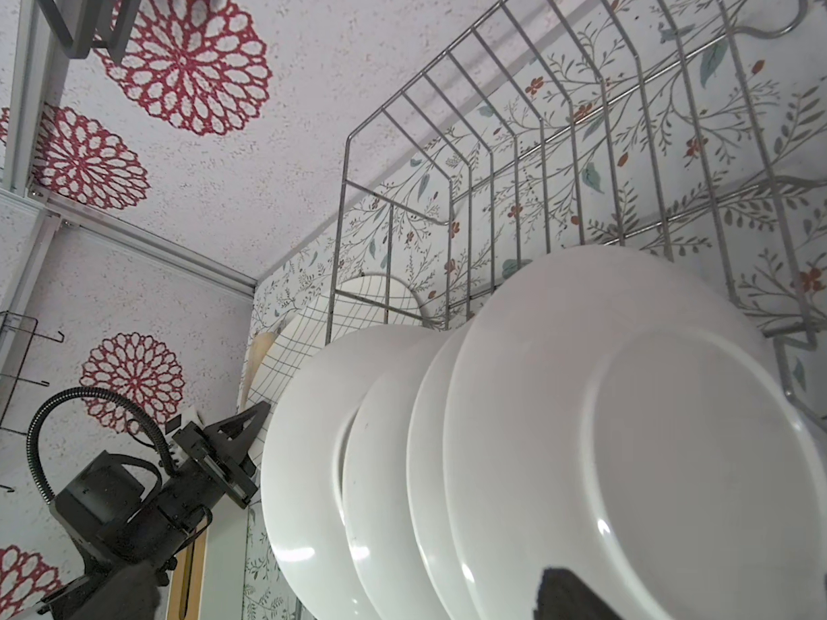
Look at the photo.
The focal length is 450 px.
Suppose two grippers wait at opposite side edges of the image. Which one, right or left, has the shorter reach to the plate at pixel column 620, row 408?

right

Which side of the photo is the plate at pixel column 620, row 408 not on, left or right?

left

